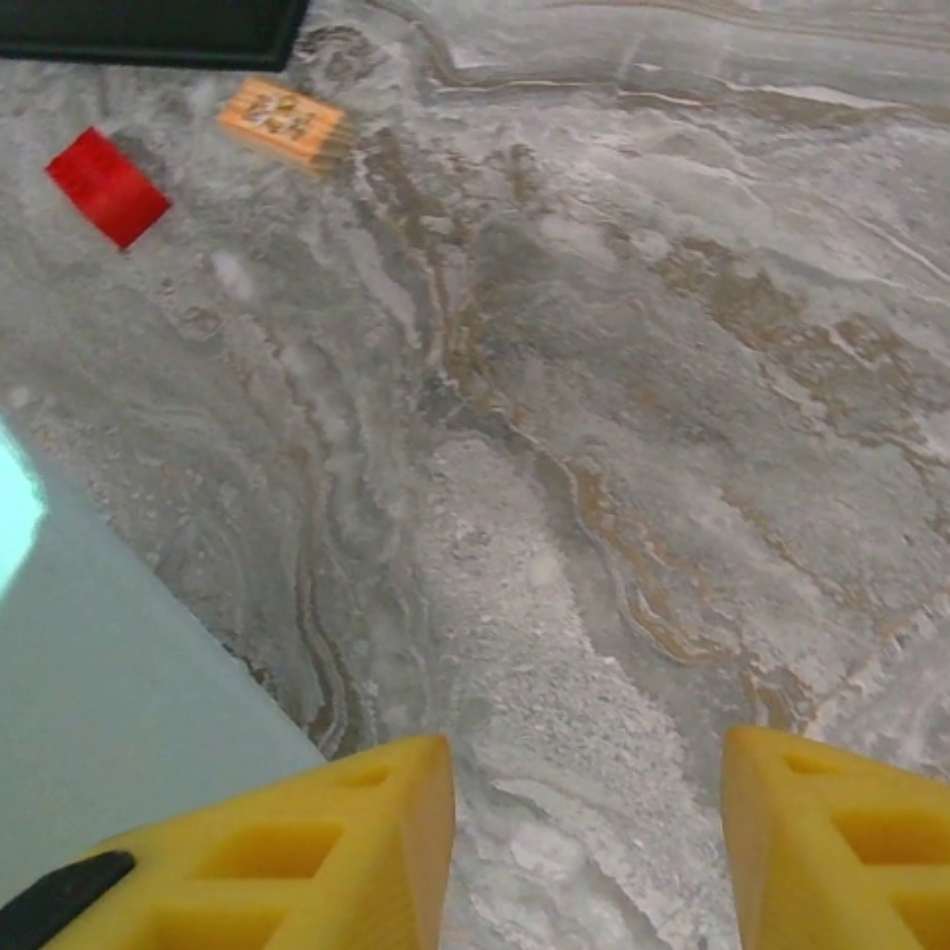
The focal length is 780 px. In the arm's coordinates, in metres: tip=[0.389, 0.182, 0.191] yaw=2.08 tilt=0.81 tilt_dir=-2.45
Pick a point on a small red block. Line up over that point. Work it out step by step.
Small red block: pixel (94, 173)
Where the gripper would land: (686, 759)
Gap right in the picture ≈ -0.255 m
Gap up in the picture ≈ 0.258 m
Picture right, in the arm's axes = (cos(yaw), sin(yaw)) = (cos(2.08), sin(2.08)) = (-0.487, 0.873)
Picture up, in the arm's axes = (-sin(yaw), cos(yaw)) = (-0.873, -0.487)
Move = gap right * picture right + gap up * picture up = -0.255 * (-0.487, 0.873) + 0.258 * (-0.873, -0.487) = (-0.101, -0.348) m
Target = tip + move = (0.389, 0.182) + (-0.101, -0.348) = (0.288, -0.166) m
Length of the move = sqrt((-0.101)^2 + (-0.348)^2) = 0.362 m
Lined up before the move (within 0.02 m)? 0.362 >= 0.02, so no
